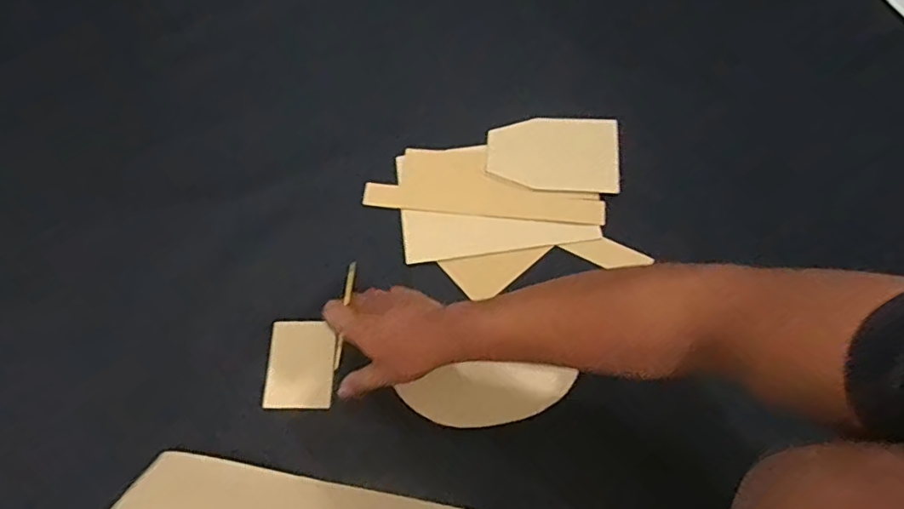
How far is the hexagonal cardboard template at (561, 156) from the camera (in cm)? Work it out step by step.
Edges: (486, 153), (619, 156)
True size ~ 16.5 cm
Apparent size = sqrt((619 - 486)**2 + (156 - 153)**2) = 133 px
Focal length ~ 560 px
Distance = focal length * true size / apparent size = 560 * 16.5 / 133 = 69.5 cm
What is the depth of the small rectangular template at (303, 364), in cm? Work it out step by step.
Edges: (298, 320), (298, 409)
True size ~ 9.6 cm
Apparent size = 409 - 320 = 89 px
Distance = focal length * true size / apparent size = 560 * 9.6 / 89 = 60.4 cm
